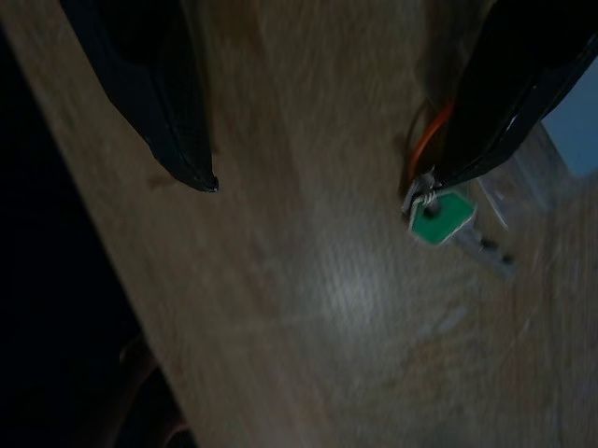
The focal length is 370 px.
The straight-line distance between the spot at (369, 192) and the keys @ (439, 217) is 2.5 cm.
The distance between the lens and the keys @ (439, 217) is 12.3 cm.
Seen from the camera, the spot at (416, 356) lies further off than the spot at (369, 192) by about 2.7 cm.
Looking at the spot at (388, 305) and the spot at (190, 407), the one further back is the spot at (190, 407).
